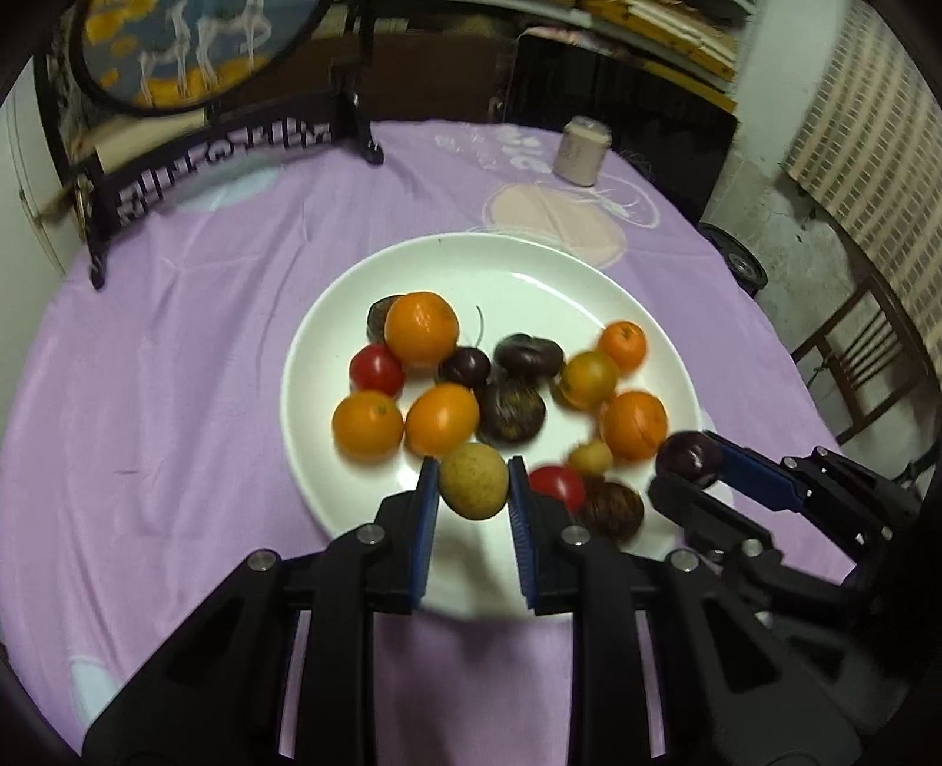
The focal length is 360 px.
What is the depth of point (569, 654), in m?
0.146
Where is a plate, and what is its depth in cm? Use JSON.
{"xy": [530, 266], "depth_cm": 27.1}
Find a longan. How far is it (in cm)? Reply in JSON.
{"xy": [474, 488], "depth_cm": 10.7}
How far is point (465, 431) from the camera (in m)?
0.178
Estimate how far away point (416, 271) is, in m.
0.248
